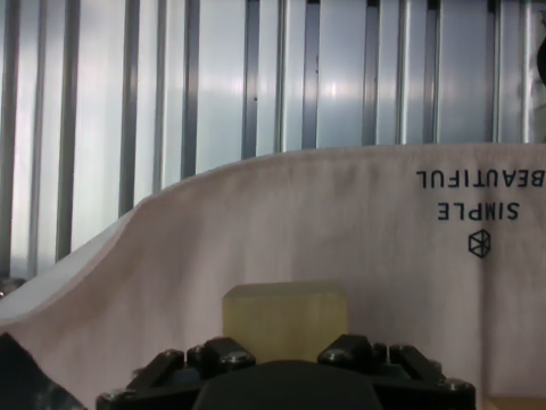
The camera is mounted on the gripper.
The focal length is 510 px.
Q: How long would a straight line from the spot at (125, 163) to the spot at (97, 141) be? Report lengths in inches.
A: 0.9 in.
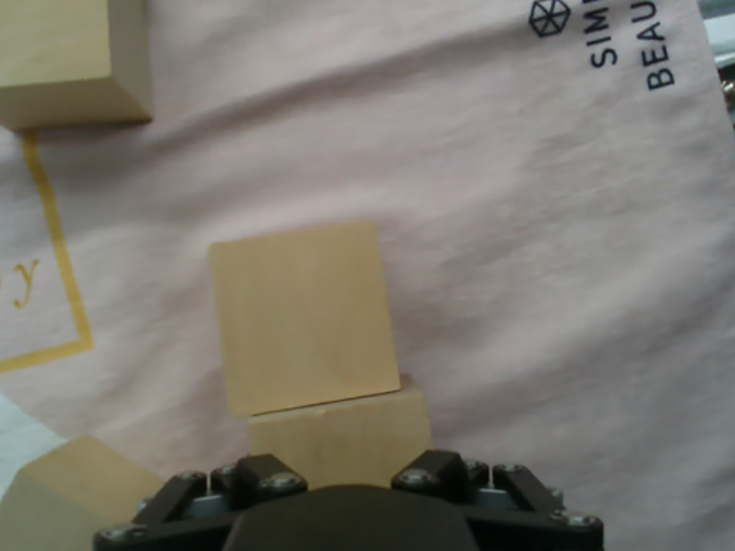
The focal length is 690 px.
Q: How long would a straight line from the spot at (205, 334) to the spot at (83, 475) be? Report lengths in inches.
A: 2.8 in.
